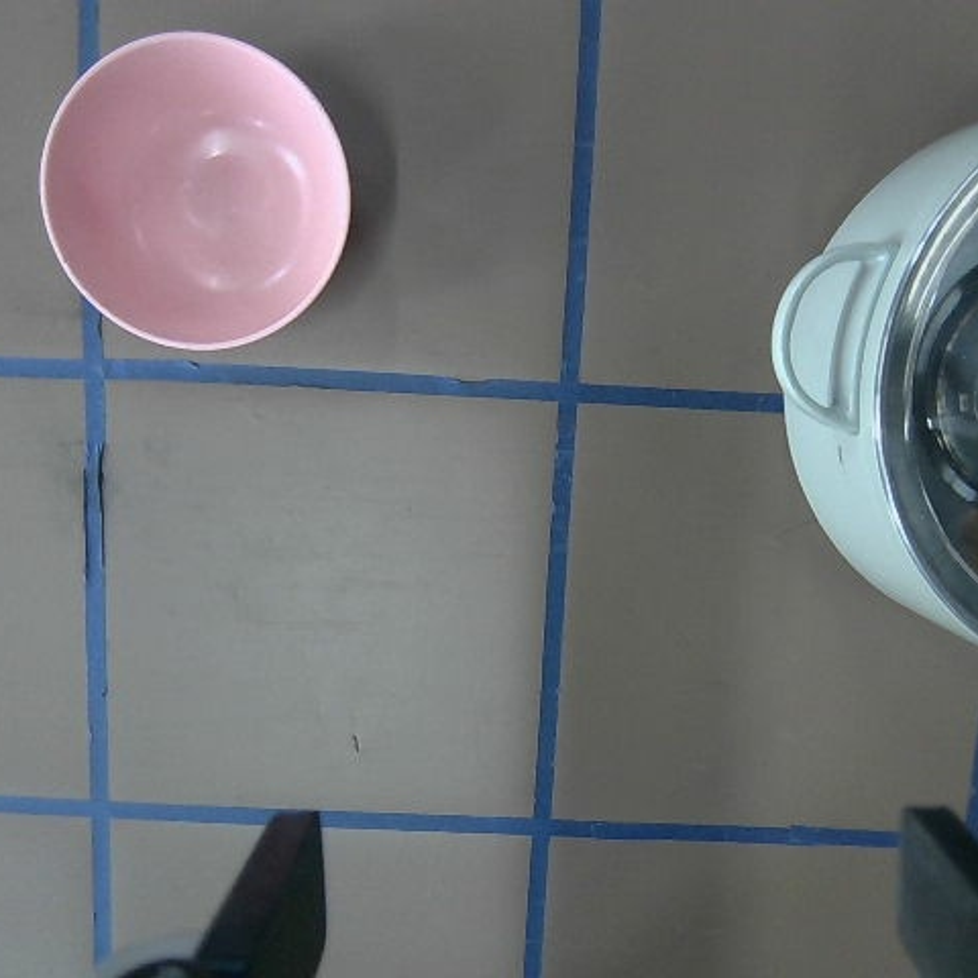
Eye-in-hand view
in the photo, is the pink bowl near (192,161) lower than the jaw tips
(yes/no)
No.

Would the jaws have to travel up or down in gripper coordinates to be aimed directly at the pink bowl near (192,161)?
Move up.

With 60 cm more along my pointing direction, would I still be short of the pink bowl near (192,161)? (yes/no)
no

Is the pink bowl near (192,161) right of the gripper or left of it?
Left, judging by the image.

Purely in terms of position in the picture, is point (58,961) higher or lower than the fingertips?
In the picture, point (58,961) appears lower than the fingertips.

